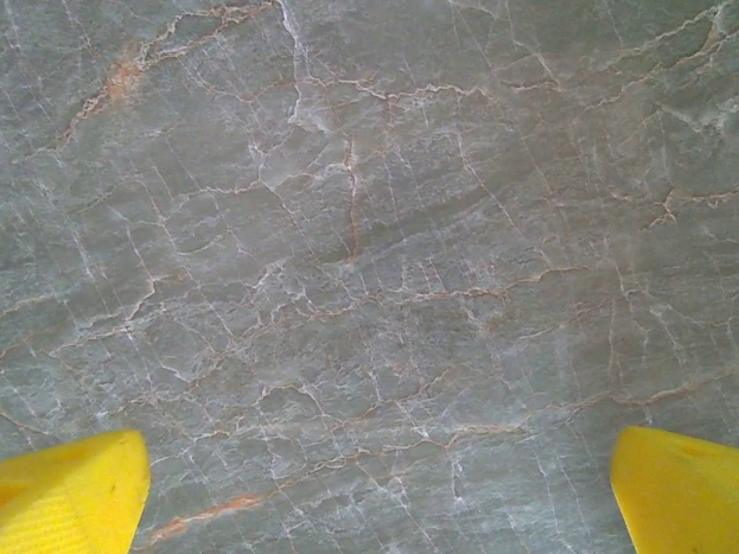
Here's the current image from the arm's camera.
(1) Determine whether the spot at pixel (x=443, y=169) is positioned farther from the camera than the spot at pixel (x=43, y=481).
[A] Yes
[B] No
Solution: [A]
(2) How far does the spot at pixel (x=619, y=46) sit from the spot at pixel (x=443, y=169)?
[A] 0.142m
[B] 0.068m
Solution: [B]
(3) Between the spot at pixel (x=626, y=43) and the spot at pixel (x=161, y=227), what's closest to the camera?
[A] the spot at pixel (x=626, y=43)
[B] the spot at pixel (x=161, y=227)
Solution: [A]
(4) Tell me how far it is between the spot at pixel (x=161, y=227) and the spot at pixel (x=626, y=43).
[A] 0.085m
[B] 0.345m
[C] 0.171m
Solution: [C]
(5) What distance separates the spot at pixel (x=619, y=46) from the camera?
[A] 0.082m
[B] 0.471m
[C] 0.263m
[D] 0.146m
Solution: [D]
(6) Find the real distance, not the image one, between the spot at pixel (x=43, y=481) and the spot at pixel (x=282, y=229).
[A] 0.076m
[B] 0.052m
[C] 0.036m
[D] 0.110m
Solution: [D]
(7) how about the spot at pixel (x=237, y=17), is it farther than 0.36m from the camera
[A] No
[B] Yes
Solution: [A]
